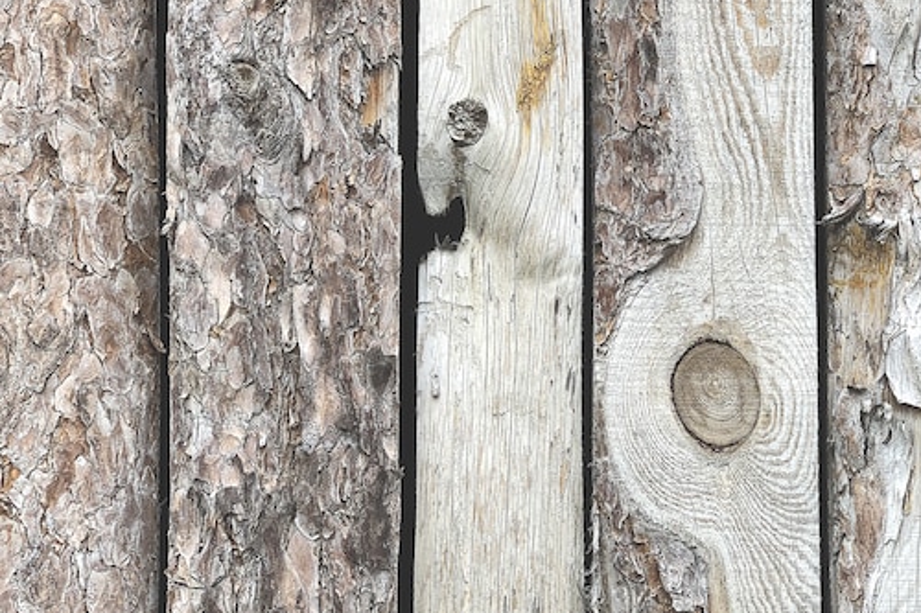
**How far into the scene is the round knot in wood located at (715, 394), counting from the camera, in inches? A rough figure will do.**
38

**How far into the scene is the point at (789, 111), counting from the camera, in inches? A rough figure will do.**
38

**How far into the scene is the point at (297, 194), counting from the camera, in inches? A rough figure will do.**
37

